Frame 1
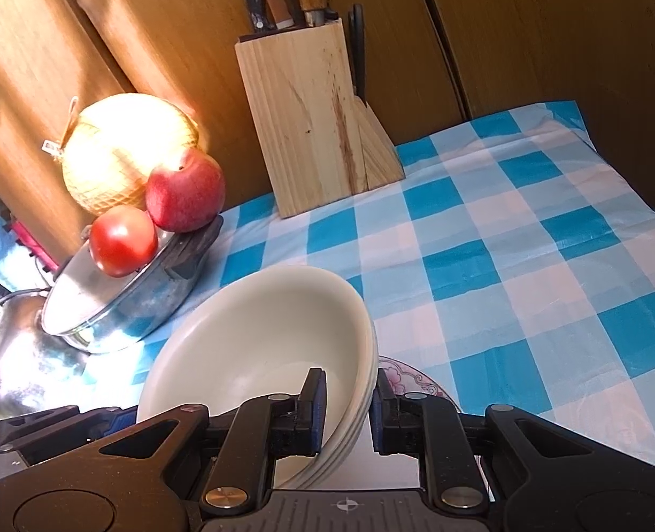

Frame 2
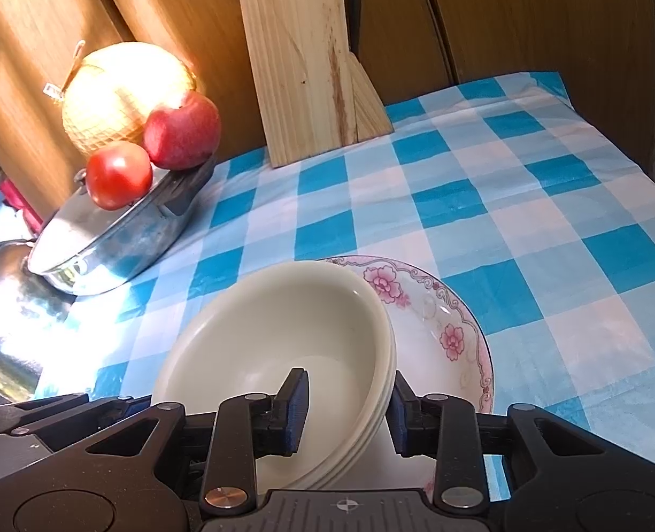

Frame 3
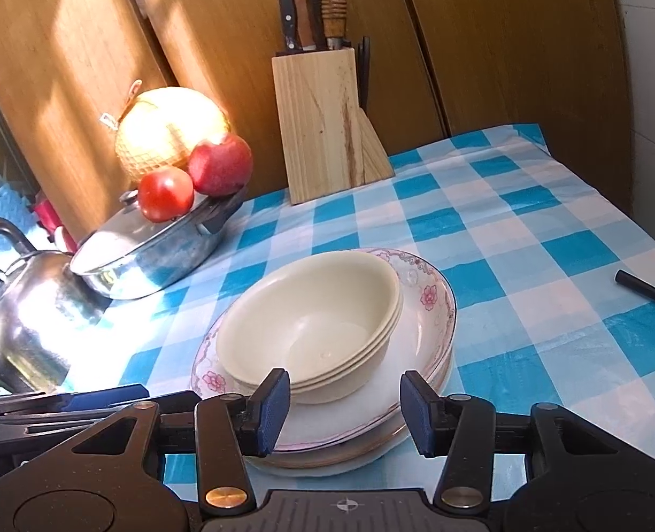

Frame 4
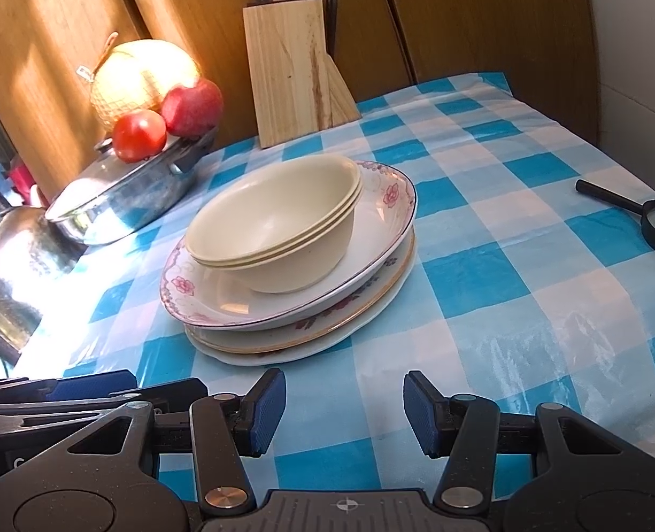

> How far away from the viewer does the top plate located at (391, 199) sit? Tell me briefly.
Depth: 27.4 cm.
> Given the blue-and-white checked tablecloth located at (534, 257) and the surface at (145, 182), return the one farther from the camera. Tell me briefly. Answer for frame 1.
The farther one is the surface at (145, 182).
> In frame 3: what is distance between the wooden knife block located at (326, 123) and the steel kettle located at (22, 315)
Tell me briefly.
Best guess: 51.1 cm.
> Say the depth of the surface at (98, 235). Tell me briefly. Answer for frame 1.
The depth is 33.5 cm.
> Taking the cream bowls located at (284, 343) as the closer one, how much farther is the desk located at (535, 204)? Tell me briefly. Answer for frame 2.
11.3 cm behind.
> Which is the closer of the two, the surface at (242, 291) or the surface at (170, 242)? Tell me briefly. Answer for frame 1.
It's the surface at (242, 291).
